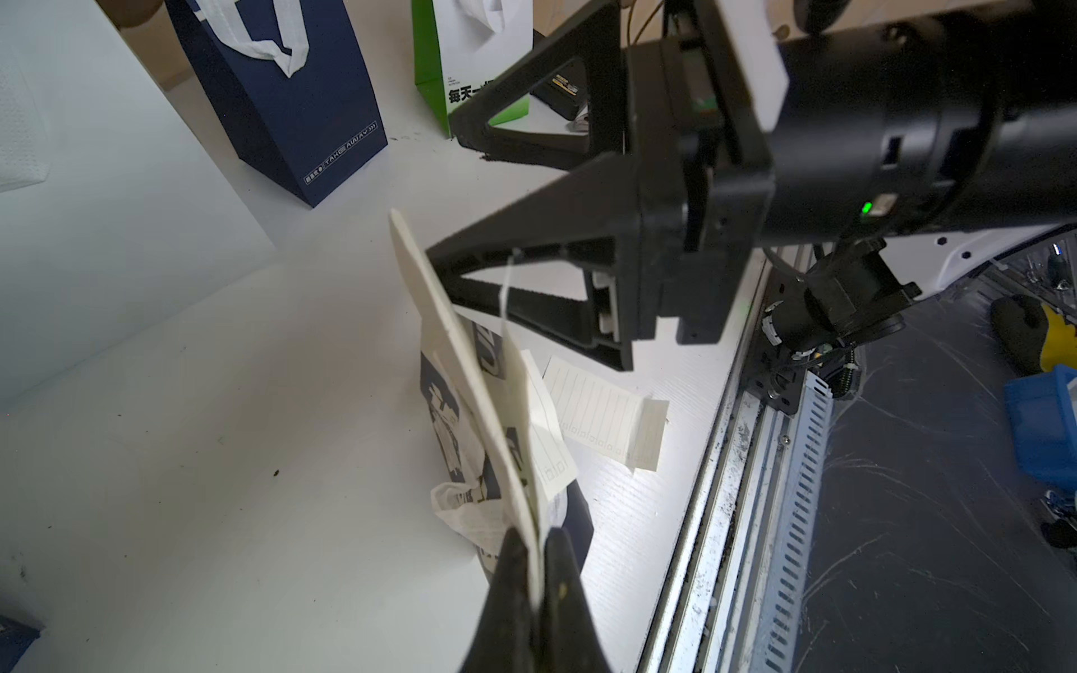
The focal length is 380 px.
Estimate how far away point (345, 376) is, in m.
0.346
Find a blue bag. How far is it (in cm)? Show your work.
Pixel: (293, 101)
Edges: (217, 114), (357, 44)
Span in pixels = sqrt((357 - 217)^2 + (114 - 44)^2) = 157 px
Actual span: about 13.9 cm
Depth = focal length * actual span / span in pixels = 380 * 13.9 / 157 = 33.6 cm
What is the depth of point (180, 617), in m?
0.264
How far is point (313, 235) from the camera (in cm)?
38.8
